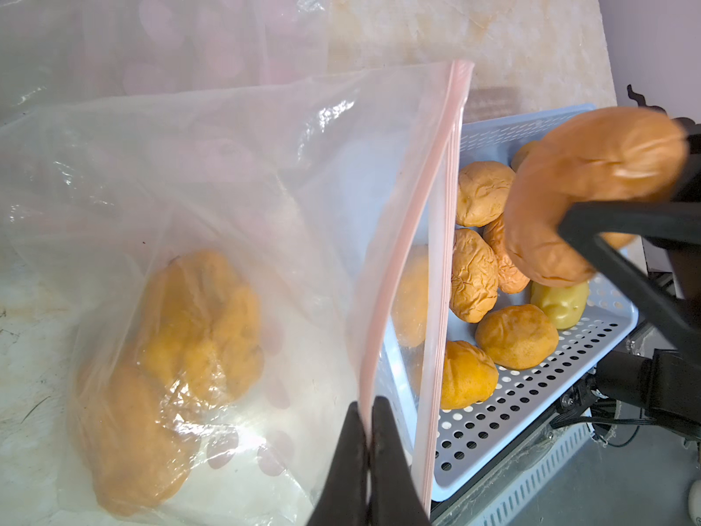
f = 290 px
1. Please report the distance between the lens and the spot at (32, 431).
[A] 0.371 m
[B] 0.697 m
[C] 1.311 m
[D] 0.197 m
D
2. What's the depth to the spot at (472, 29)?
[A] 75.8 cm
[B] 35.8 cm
B
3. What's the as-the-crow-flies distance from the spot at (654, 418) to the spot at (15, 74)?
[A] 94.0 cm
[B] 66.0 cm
B
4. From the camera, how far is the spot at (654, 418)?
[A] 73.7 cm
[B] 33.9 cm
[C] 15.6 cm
B
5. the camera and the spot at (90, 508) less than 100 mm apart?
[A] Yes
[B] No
B
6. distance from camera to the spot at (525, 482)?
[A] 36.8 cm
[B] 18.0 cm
A
